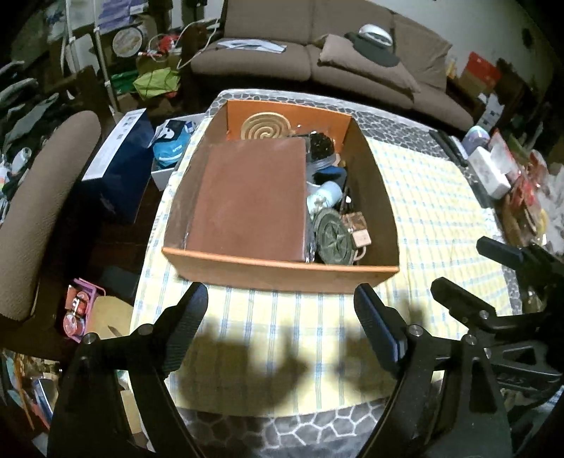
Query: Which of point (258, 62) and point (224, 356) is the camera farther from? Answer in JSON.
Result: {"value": "point (258, 62)"}
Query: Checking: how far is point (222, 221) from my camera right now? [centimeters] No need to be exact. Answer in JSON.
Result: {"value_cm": 24}
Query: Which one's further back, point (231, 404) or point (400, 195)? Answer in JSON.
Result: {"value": "point (400, 195)"}
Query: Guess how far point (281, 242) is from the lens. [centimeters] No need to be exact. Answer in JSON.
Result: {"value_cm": 22}
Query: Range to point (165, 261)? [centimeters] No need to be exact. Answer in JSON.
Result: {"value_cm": 27}
